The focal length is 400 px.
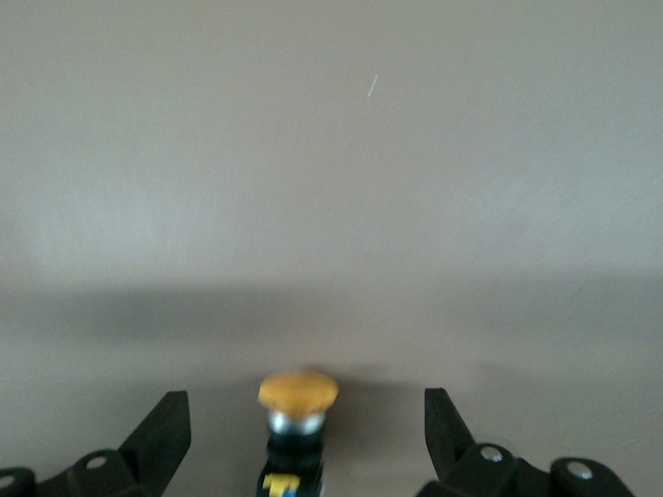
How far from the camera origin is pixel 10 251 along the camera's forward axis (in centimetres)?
24.0

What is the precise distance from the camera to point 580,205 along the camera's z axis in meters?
0.210

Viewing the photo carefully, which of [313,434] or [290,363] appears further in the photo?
[290,363]

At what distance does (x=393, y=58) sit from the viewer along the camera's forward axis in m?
0.223

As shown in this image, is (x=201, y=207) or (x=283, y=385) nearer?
(x=283, y=385)

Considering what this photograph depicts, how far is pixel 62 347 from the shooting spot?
235 millimetres

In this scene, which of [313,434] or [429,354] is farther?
[429,354]

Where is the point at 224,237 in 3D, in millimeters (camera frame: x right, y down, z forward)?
(-62, -7, 228)

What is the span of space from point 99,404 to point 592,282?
0.284 m

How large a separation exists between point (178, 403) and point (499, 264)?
0.551 feet

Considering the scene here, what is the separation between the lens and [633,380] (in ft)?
0.675

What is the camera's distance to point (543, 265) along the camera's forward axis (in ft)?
0.695

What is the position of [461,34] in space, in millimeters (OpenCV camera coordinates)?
(70, -119, 219)

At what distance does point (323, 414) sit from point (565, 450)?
0.128 m

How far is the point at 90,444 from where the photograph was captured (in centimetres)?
23.3

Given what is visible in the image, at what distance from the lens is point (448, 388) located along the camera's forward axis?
0.214 m

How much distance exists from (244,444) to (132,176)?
0.551ft

